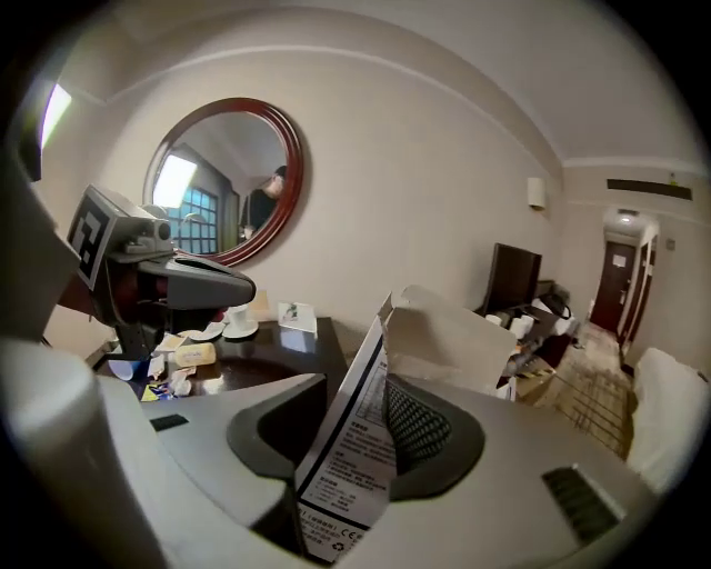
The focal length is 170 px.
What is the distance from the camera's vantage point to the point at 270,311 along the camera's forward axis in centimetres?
70.5

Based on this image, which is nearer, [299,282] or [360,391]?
[360,391]

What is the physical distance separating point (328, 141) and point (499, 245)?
101.9 cm

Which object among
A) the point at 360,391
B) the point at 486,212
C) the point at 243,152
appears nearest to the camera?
the point at 360,391

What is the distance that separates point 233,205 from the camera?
1.820ft

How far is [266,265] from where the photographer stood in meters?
0.655

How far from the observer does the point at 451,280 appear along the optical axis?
0.929 meters

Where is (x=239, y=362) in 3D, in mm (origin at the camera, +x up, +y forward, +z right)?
(-239, 435, -368)

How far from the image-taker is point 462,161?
76.6 cm

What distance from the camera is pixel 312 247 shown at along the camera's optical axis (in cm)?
68.8

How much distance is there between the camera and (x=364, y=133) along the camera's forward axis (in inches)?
24.15

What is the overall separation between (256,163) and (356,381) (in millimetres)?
829

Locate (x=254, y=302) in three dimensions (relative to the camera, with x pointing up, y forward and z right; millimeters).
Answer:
(-73, 678, -454)

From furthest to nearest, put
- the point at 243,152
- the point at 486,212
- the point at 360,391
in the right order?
1. the point at 486,212
2. the point at 243,152
3. the point at 360,391

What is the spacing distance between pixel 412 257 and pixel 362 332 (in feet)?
1.532

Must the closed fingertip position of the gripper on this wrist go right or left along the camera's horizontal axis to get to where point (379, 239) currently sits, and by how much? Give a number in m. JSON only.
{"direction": "right", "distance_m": 0.111}

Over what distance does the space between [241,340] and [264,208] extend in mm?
529

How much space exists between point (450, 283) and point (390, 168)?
2.364 feet

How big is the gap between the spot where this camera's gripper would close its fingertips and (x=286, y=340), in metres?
0.565

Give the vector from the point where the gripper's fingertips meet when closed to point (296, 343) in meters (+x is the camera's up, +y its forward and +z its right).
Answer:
(-0.157, 0.467, -0.215)

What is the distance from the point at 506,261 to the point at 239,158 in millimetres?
1459

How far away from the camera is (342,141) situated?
0.603 meters

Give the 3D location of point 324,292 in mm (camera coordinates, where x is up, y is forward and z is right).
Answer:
(-29, 749, -144)

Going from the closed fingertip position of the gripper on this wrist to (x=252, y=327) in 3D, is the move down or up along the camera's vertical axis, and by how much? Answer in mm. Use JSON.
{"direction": "down", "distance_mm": 115}

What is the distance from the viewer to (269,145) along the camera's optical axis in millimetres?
530

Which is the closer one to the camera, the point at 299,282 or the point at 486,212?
the point at 299,282

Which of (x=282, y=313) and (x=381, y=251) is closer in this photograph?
(x=282, y=313)
